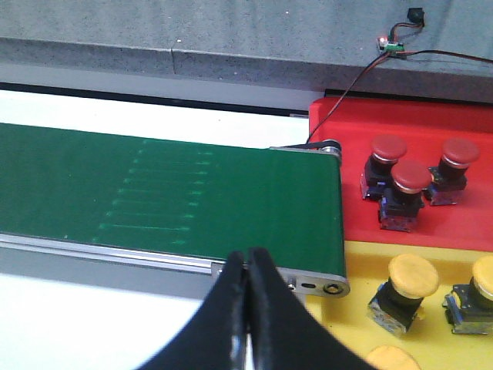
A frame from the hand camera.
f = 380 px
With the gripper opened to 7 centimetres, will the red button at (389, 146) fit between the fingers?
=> yes
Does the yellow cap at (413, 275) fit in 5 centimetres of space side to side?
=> yes
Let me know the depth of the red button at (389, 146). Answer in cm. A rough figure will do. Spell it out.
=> forty-one centimetres
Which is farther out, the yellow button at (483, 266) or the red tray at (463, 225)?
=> the red tray
